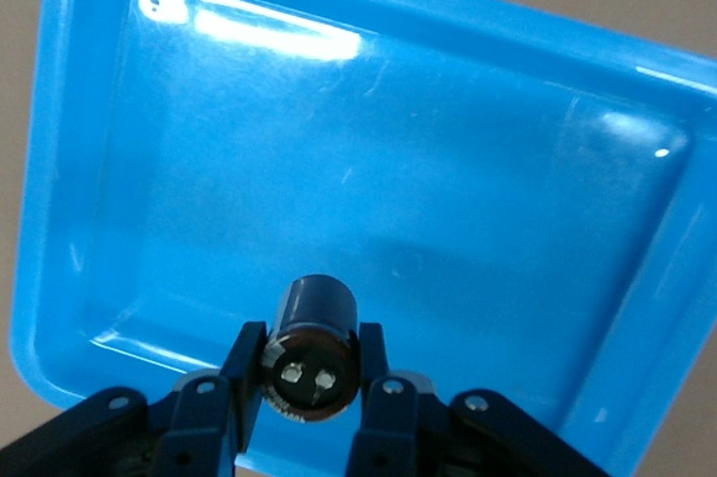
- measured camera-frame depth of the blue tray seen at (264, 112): 9 inches
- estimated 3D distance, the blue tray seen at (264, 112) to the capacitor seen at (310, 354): 5 inches
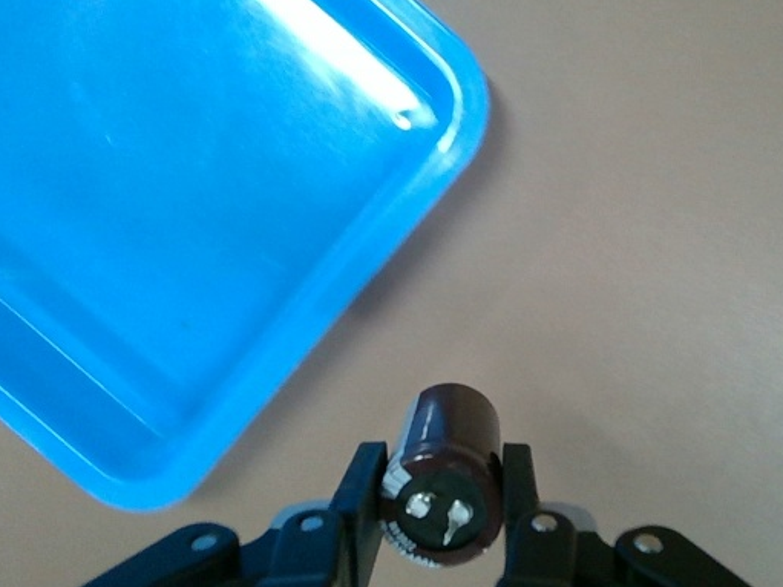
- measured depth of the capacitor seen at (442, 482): 5 inches
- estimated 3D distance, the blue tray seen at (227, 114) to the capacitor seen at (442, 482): 8 inches
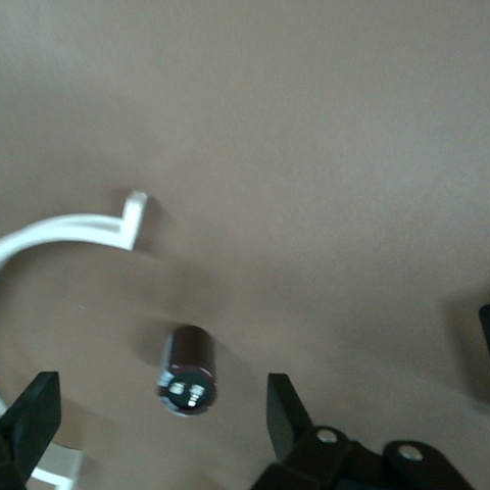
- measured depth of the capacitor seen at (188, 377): 7 inches
